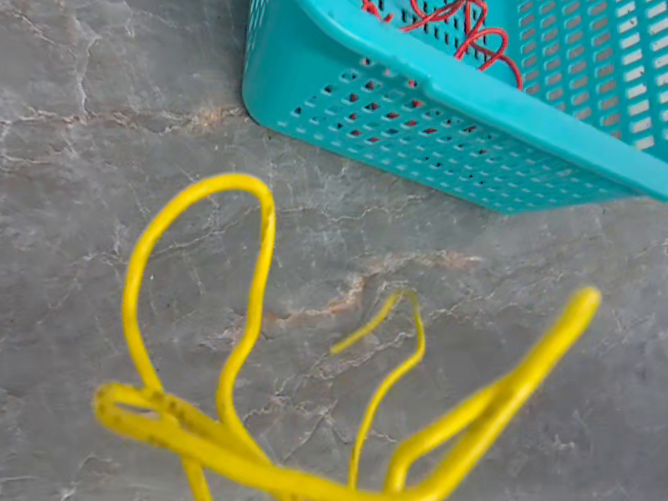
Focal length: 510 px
(1) Roughly how far is point <159, 253> from point <1, 342> in the actual scene? Tell me briefly.
Solution: From point <159, 253> to point <1, 342> it is 7.6 cm.
(2) What's the camera depth reading for point <515, 223>? Tell me briefly.
Solution: Point <515, 223> appears at a camera distance of 37.5 cm.
(3) Hey, which is nearer the camera, point <630, 107> or point <1, 342>? Tell me briefly.
Solution: Of the two, point <630, 107> and point <1, 342>, the one nearest the camera is point <1, 342>.
(4) point <587, 401> further from lens than point <404, 333>
Solution: Yes.
